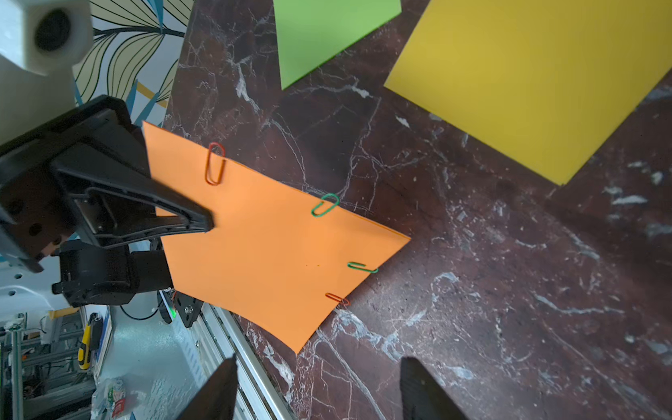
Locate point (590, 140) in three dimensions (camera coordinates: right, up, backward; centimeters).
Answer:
(14.7, 3.7, -16.9)

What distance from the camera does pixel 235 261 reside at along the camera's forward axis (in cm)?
19.9

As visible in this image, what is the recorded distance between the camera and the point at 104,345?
24.89 inches

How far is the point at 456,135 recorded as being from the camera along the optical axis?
21.0 centimetres

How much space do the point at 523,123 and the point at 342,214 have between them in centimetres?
13.5

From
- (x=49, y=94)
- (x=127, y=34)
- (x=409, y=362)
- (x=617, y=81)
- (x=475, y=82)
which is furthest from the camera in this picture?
(x=127, y=34)

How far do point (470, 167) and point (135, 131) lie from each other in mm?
245

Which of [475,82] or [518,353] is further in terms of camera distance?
[475,82]

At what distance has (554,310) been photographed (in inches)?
6.81

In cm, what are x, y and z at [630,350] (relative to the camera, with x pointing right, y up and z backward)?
(15.7, -7.1, -15.5)

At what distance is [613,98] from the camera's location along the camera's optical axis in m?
0.164

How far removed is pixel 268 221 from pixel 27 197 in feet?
0.386

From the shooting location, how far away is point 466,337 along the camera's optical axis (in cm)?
19.9

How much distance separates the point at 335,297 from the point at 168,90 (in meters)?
0.605

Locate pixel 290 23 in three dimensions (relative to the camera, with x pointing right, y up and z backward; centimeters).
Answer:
(-5.5, 20.3, -31.8)

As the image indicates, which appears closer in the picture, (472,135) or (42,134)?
(42,134)

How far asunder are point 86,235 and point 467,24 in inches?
11.63

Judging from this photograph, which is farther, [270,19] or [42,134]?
[270,19]

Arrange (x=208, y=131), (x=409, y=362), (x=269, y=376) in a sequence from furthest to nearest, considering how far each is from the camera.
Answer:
(x=208, y=131), (x=269, y=376), (x=409, y=362)

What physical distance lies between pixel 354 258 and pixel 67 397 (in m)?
2.616

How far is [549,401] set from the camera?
0.172 meters

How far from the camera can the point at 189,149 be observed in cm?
13.5

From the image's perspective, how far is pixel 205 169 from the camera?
0.467ft
